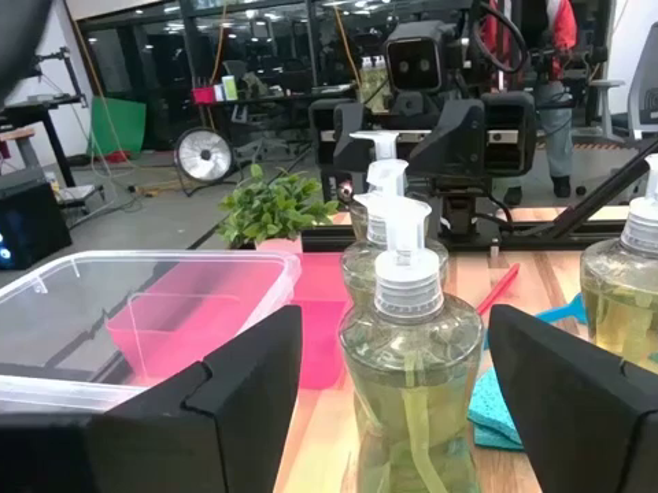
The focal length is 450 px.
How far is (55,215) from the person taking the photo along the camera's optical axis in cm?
330.3

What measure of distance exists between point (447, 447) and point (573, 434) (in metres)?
0.14

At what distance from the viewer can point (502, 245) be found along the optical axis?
2.161 feet

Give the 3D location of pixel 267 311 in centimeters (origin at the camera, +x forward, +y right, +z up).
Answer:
(31.2, -4.2, -4.5)

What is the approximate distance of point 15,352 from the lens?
386 mm

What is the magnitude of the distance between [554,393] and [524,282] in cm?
54.5

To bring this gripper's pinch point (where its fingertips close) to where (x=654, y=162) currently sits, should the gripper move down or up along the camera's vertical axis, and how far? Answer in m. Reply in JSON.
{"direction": "up", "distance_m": 0.059}

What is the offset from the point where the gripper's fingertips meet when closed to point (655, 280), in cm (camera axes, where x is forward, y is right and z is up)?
(8.2, 13.2, 0.5)

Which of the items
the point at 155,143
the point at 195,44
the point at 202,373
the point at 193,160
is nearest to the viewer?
the point at 202,373

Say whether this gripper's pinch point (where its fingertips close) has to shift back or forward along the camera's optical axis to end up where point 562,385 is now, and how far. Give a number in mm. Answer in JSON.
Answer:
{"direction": "back", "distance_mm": 36}

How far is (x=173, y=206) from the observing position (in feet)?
13.04

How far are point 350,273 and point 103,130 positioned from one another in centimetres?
561.4

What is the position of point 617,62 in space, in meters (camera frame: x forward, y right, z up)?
(3.277, 2.237, 1.431)

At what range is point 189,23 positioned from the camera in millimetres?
4581

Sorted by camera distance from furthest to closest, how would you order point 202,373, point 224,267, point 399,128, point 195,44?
point 195,44 > point 224,267 > point 399,128 > point 202,373

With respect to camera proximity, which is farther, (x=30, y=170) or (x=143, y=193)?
(x=143, y=193)

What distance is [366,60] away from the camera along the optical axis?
2162 mm

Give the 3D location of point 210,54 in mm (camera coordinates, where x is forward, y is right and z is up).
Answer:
(4618, -1203, 1969)

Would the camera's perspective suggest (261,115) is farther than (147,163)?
No

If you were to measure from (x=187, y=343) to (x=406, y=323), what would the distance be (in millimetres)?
349

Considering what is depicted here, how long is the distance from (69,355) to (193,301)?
12.2cm

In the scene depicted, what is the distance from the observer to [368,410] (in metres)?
0.19

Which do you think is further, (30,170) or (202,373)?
(30,170)

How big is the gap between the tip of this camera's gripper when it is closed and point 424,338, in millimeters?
66

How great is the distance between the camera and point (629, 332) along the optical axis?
20.1cm

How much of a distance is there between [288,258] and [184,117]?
512.8cm

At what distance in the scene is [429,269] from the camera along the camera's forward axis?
0.17 meters
